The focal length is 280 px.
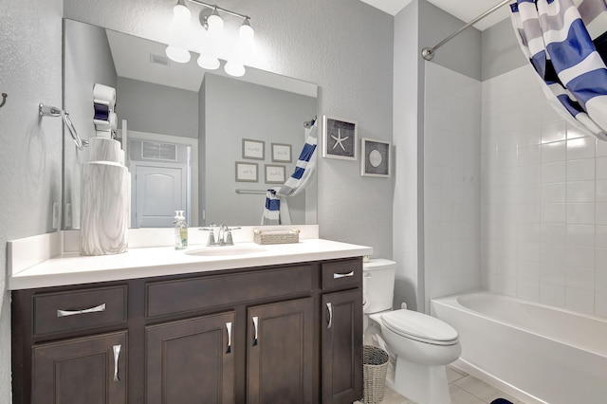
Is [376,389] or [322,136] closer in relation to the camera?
[376,389]

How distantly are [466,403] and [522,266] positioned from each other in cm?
128

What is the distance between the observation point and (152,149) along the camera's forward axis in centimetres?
151

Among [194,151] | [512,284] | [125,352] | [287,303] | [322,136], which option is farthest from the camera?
[512,284]

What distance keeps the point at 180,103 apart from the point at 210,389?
4.56ft

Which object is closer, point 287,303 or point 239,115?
point 287,303

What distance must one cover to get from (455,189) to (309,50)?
1.65 metres

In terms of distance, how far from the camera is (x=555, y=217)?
2.17m

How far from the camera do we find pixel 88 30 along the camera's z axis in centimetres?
138

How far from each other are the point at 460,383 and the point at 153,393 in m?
1.84

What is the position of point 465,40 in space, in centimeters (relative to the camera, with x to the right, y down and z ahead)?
(144, -144, 254)

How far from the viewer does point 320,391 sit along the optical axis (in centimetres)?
137

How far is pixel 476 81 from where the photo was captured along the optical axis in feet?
8.62

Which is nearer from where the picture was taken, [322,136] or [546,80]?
[546,80]

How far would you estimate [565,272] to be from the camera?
6.89 ft

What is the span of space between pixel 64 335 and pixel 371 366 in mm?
1480

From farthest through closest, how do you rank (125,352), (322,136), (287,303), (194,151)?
(322,136), (194,151), (287,303), (125,352)

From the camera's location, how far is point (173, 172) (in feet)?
5.11

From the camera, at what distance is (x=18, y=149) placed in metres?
0.89

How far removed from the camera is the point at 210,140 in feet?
5.47

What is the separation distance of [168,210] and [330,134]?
1.18 m

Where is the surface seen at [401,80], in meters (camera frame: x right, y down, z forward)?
(0.81, -1.00, 2.34)

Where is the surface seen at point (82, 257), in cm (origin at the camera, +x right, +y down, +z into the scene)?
(-89, 22, 115)
